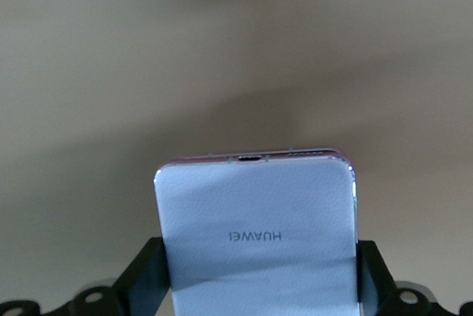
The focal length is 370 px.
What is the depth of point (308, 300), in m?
0.14
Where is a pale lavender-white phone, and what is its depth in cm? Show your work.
Location: (258, 226)
Edge pixels: (166, 247), (356, 241)
Size in the image = √((356 - 166)² + (247 - 241)²) = 190 px
Physical size ≈ 7.0 cm
Distance = focal length · physical size / size in the image = 370 · 7.0 / 190 = 13.6 cm
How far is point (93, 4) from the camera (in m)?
0.19
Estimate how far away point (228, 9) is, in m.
0.20
